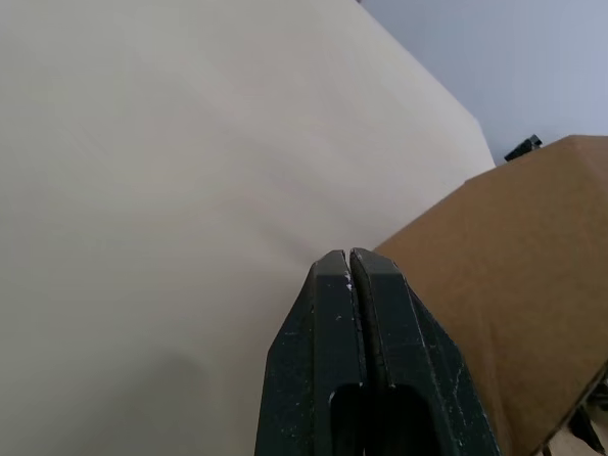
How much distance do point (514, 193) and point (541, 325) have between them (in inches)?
1.65

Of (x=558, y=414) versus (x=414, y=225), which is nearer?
(x=558, y=414)

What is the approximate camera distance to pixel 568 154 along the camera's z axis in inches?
3.80

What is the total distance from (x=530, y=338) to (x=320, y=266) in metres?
0.041

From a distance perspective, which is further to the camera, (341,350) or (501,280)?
(501,280)

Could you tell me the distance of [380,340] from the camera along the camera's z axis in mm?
62

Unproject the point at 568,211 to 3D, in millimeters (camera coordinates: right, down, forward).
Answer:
(58, -4, 86)

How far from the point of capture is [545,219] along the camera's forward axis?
0.295ft

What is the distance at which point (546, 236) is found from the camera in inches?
3.40

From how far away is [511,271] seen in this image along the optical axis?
0.286 feet

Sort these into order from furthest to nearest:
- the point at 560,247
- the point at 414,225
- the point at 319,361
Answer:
the point at 414,225
the point at 560,247
the point at 319,361

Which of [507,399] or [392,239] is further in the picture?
[392,239]

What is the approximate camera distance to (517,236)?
0.304 feet

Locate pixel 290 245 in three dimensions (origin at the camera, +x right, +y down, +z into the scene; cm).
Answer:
(-0.5, 0.7, 15.6)

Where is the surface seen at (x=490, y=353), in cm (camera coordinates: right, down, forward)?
(3.6, 2.4, 7.7)

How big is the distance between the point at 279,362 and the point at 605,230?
6.7 cm

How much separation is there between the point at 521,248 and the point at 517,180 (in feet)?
0.081

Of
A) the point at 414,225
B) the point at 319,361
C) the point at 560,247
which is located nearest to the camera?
the point at 319,361

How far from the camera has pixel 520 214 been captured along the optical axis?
3.82 inches

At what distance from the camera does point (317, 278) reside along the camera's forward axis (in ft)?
0.244

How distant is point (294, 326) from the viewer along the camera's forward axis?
68 millimetres

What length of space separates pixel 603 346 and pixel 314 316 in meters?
0.048
